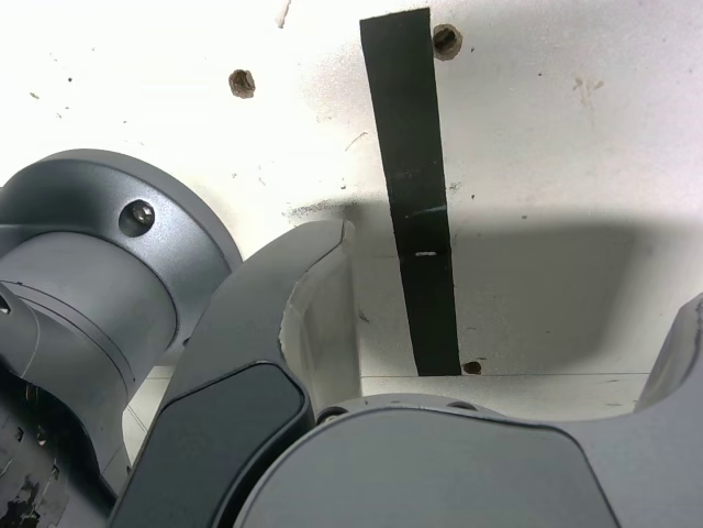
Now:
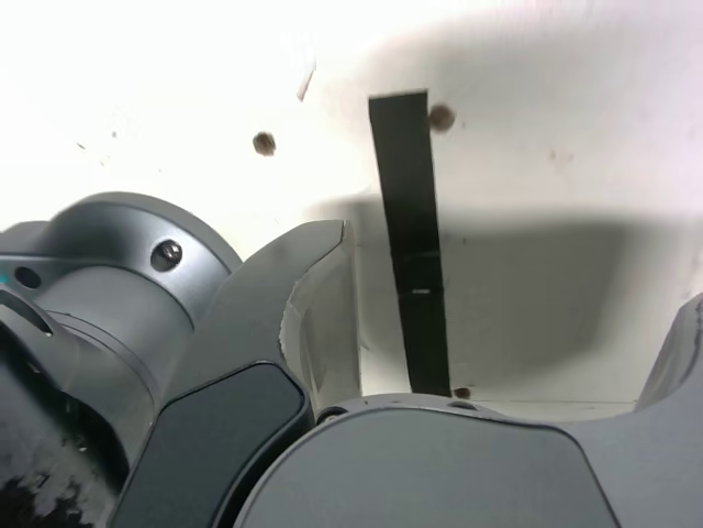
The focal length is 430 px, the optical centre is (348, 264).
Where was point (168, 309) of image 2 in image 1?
[141, 279]
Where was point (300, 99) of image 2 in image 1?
[279, 25]
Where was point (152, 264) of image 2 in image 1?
[121, 229]
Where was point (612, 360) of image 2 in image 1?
[640, 326]
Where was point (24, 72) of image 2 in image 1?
out of view
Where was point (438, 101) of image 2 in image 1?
[443, 22]
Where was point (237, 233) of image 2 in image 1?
[216, 189]
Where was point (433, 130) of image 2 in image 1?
[436, 56]
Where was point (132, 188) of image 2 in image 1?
[96, 144]
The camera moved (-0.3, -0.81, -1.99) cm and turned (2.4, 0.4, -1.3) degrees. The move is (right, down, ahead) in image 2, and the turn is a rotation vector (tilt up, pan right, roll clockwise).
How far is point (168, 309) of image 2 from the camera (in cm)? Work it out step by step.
Match in image 1: (141, 279)
Lens distortion: small
Without the rotation = (141, 279) rotated by (-2.4, -0.4, 1.3) degrees = (136, 292)
Disparity in x = 136 - 168 = -32 px
Pixels from centre = 136 - 348 = -212 px
Depth = (focal length * move right - pixels from centre * move ahead) / disparity = (430 * (-0.3) - (-212) * (-1.99)) / (-32) = (-129 - 421.88) / (-32) = -550.88 / (-32) = 17.2 cm
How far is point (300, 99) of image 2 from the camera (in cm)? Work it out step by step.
Match in image 1: (279, 25)
Lens distortion: small
Without the rotation = (279, 25) rotated by (-2.4, -0.4, 1.3) degrees = (283, 46)
Disparity in y = 46 - 99 = -53 px
Pixels from centre = 46 - 264 = -218 px
Depth = (focal length * move down - pixels from centre * move ahead) / disparity = (430 * (-0.81) - (-218) * (-1.99)) / (-53) = (-348.3 - 433.82) / (-53) = -782.12 / (-53) = 14.8 cm
